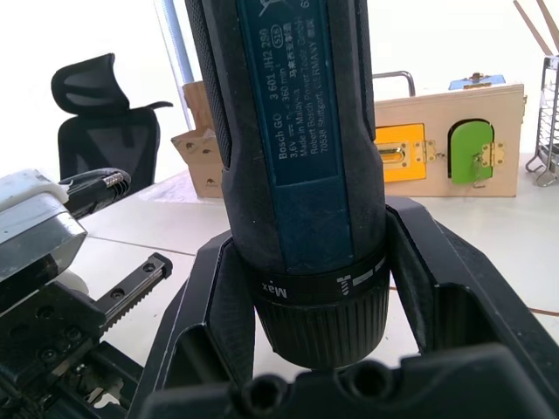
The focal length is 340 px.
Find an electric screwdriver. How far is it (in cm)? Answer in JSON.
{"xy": [286, 63], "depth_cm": 6.0}
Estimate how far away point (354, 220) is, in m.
0.070
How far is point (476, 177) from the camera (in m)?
0.393
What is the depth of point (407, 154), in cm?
41.4
